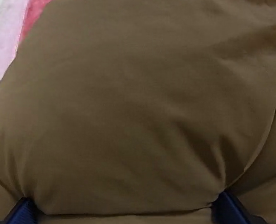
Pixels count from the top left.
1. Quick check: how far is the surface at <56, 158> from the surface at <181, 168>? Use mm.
About 52mm.
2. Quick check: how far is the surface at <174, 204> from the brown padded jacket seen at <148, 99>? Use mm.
About 50mm.
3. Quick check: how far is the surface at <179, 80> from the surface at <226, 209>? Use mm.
About 66mm.
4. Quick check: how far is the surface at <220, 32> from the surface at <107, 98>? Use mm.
About 58mm.
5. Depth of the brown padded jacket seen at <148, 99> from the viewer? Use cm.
About 8.5cm.
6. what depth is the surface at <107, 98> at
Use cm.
About 8.5cm.
